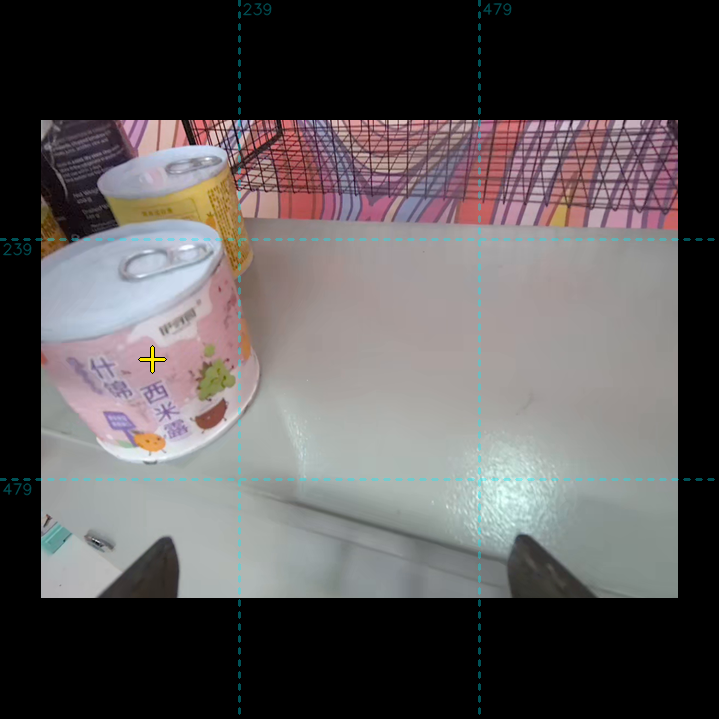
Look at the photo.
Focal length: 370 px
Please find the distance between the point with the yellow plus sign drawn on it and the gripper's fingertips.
Measured from the fingertips, the point with the yellow plus sign drawn on it is 80 mm away.

